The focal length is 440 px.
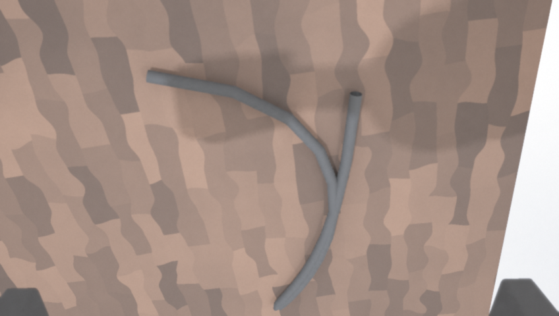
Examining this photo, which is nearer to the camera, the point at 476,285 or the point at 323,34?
the point at 323,34

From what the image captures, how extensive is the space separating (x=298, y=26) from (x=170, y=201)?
0.095 m

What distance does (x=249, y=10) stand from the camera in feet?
0.491

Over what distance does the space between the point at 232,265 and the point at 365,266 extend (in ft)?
0.218

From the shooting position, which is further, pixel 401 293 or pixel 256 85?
pixel 401 293

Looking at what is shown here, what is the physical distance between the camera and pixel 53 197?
0.192 meters

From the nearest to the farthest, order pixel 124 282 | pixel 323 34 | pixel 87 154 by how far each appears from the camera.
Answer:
pixel 323 34 < pixel 87 154 < pixel 124 282

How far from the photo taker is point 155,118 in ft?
0.563

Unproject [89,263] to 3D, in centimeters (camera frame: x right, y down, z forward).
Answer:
(-9.3, 5.2, 21.4)

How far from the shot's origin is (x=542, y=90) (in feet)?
0.552

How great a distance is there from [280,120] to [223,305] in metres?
0.117

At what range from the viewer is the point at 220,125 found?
0.569 feet

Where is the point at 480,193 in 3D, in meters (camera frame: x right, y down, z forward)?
(0.089, 0.016, 0.194)

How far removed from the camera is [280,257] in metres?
0.213

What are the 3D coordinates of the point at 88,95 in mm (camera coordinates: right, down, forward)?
(-73, -24, 166)

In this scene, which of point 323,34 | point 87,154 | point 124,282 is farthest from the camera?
point 124,282

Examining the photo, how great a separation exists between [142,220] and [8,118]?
68 mm

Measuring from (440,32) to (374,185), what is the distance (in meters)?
0.069

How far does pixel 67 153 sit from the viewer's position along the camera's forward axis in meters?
0.180

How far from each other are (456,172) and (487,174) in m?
0.014

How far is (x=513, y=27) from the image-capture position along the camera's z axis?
0.154 metres

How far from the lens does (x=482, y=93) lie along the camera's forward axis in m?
0.168
